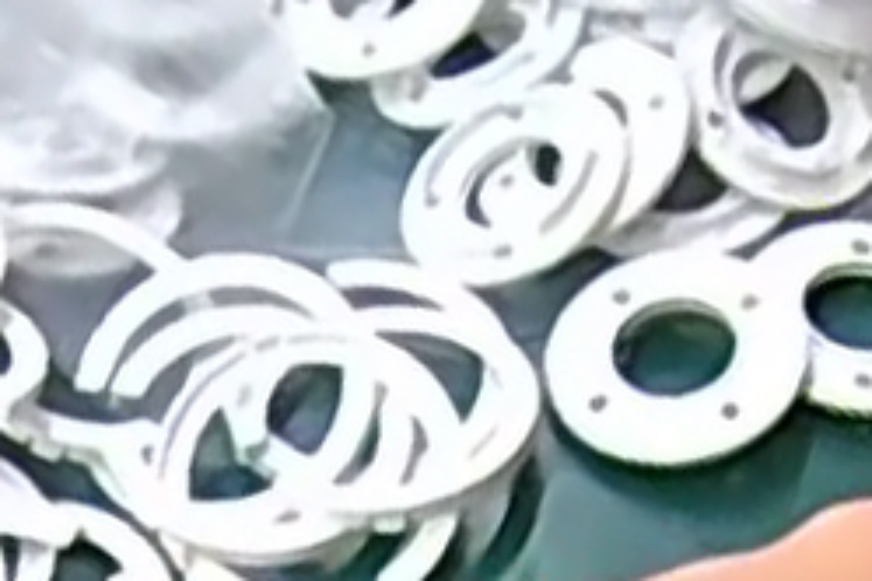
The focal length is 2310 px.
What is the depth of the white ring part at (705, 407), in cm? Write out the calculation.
Opposite edges: (543, 360), (806, 360)
Physical size ≈ 4.6 cm
Apparent size = 806 - 543 = 263 px
Distance from the camera = focal length · physical size / apparent size = 2310 · 4.6 / 263 = 40.4 cm
